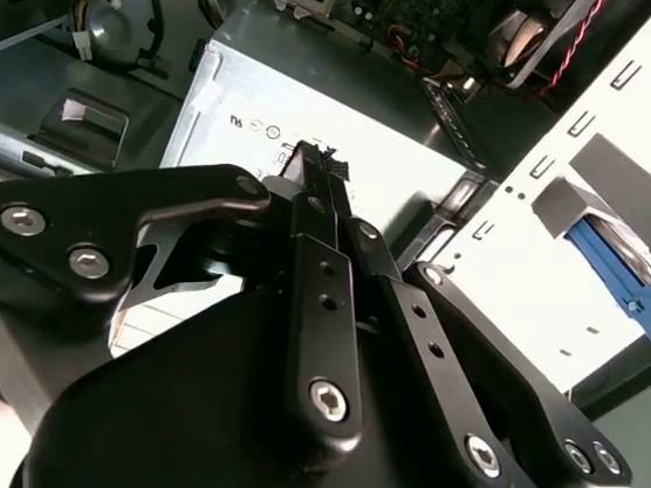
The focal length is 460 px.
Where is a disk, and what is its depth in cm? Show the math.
Position in the image: (623, 279)
Endpoints: (611, 294), (648, 264)
Size in pixels = √((648 - 611)² + (294 - 264)²) = 48 px
Real size ≈ 3.3 cm
Depth = focal length × real size / size in pixels = 460 × 3.3 / 48 = 31.6 cm
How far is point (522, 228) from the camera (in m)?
0.418
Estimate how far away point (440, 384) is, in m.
0.074
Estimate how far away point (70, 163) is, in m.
0.212
